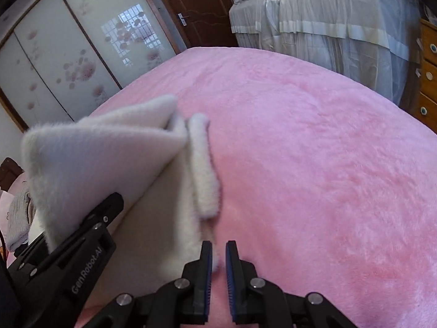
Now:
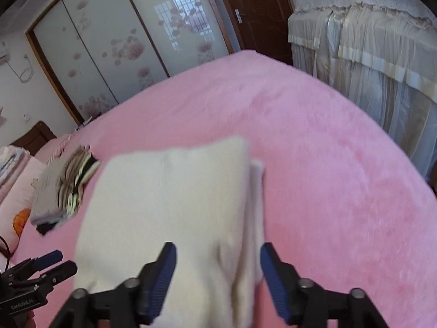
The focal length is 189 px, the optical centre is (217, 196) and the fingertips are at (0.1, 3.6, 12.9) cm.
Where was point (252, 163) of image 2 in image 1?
[195, 117]
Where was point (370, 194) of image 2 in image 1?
[323, 110]
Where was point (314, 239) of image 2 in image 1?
[269, 155]
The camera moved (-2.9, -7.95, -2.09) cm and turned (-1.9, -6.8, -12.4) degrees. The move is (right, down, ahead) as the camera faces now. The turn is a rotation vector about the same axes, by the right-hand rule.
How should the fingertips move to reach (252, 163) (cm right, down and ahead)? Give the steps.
Same point in image 1: (195, 117)
Lens distortion: too large to triangulate
Depth ≈ 28.6 cm
Right of the camera ≈ 5.5 cm
Down from the camera ≈ -5.1 cm
Offset = (right, down, depth) − fingertips = (5.5, -5.1, 28.6) − (0.1, 3.6, 12.9) = (5.4, -8.7, 15.7) cm
Between the fingers? no
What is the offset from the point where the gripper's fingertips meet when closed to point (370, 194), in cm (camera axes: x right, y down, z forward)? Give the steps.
Same point in image 1: (323, 110)
Lens distortion: too large to triangulate
Depth ≈ 19.4 cm
Right of the camera ≈ 20.7 cm
Down from the camera ≈ -0.4 cm
Offset = (right, down, depth) − fingertips = (20.7, -0.4, 19.4) − (0.1, 3.6, 12.9) = (20.6, -4.0, 6.5) cm
Between the fingers? no
